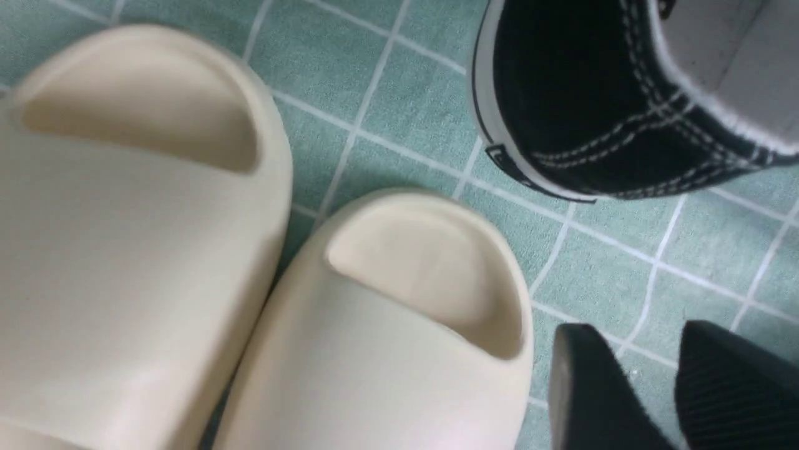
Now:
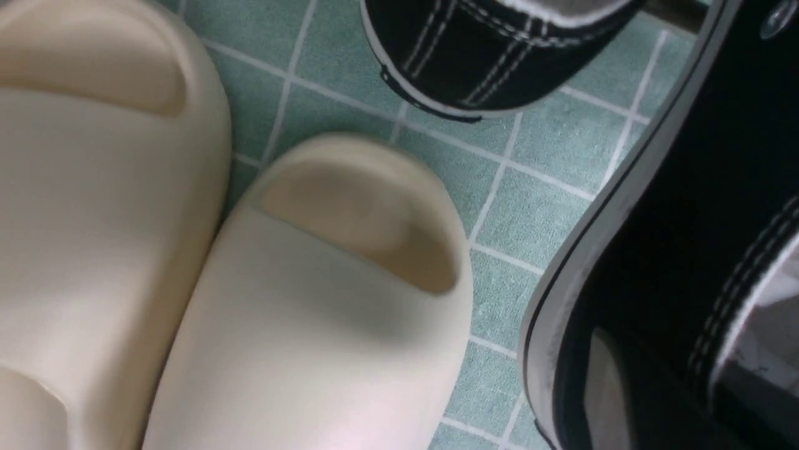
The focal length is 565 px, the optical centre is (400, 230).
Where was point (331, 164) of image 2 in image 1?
[398, 221]
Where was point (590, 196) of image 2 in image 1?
[649, 258]
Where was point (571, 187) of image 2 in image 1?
[631, 249]
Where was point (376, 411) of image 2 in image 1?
out of view
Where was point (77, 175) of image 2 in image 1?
[151, 234]
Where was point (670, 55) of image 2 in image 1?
hidden
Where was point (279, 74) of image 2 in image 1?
[344, 126]
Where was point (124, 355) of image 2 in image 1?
[187, 425]
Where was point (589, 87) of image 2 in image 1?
hidden
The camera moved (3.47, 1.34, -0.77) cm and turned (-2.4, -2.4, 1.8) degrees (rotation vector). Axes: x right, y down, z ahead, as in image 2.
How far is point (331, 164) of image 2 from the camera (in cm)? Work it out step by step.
Match in image 1: (398, 221)
Lens distortion: small
With the camera's turn undone = (398, 221) rotated by (2.4, 2.4, -1.8) degrees = (421, 197)
Disparity in x = 421 − 331 = 90 px
Pixels from centre = 421 − 400 = 21 px
Depth = (focal length × move right − pixels from centre × move ahead) ÷ disparity = (565 × 3.47 − 21 × (-0.77)) ÷ 90 = (1960.55 − (-16.17)) ÷ 90 = 1976.72 ÷ 90 = 22.0 cm
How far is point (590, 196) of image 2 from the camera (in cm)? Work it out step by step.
Match in image 1: (649, 258)
Lens distortion: small
With the camera's turn undone = (649, 258) rotated by (2.4, 2.4, -1.8) degrees = (678, 226)
Disparity in x = 678 − 590 = 88 px
Pixels from centre = 678 − 400 = 278 px
Depth = (focal length × move right − pixels from centre × move ahead) ÷ disparity = (565 × 3.47 − 278 × (-0.77)) ÷ 88 = (1960.55 − (-214.06)) ÷ 88 = 2174.61 ÷ 88 = 24.7 cm
